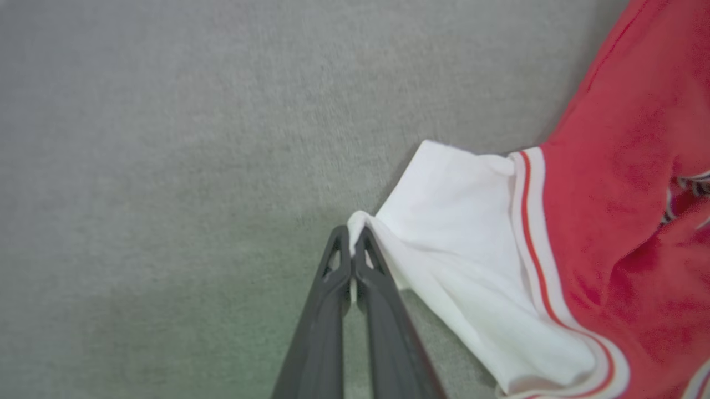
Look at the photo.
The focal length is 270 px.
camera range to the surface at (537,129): 18 centimetres.
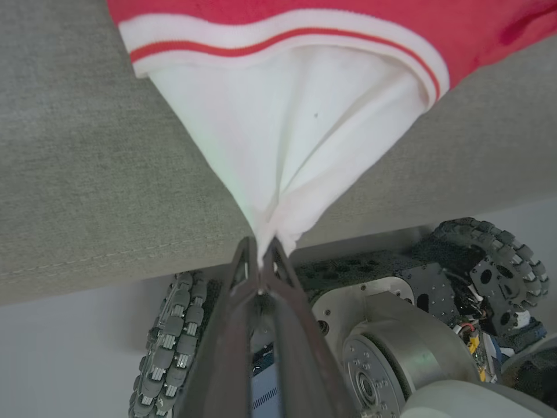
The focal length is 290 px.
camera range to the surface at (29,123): 12 centimetres.
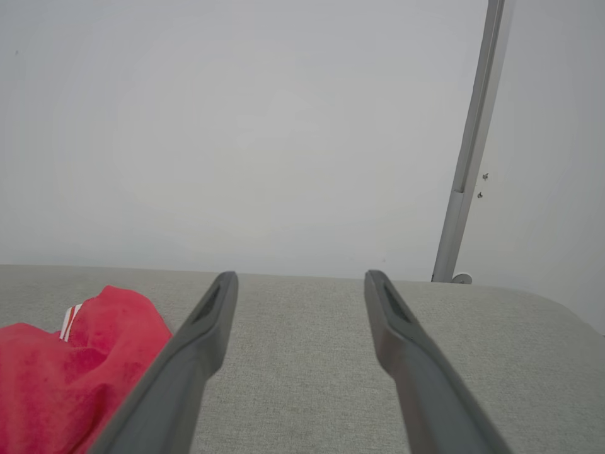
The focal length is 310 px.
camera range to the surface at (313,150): 56 centimetres.
